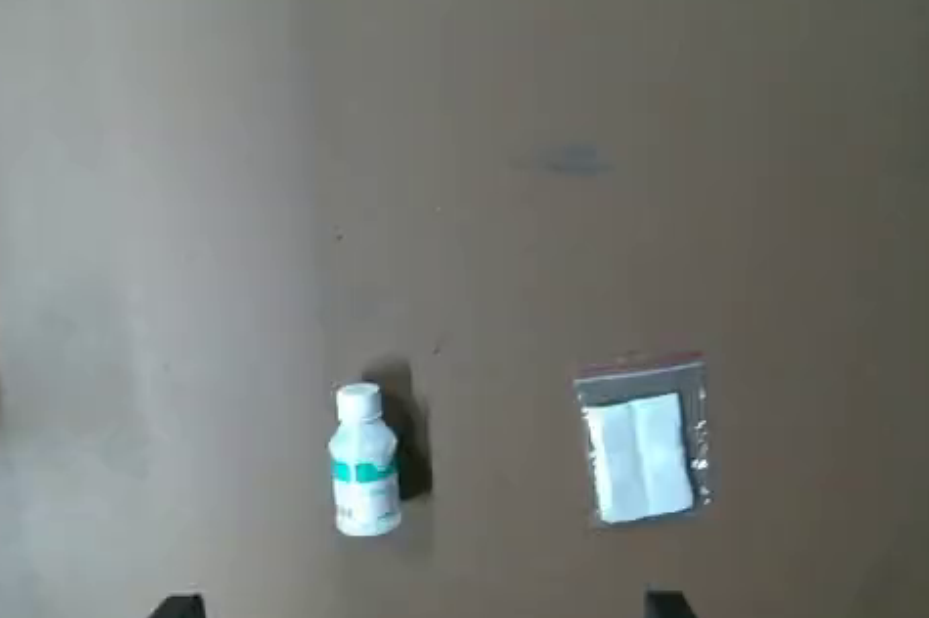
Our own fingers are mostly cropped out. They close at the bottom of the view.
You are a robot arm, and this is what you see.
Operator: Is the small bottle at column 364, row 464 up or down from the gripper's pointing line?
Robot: Down
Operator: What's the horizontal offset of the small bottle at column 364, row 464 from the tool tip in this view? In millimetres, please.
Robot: Left 66 millimetres
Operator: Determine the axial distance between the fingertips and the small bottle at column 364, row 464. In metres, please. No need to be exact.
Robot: Approx. 0.34 metres
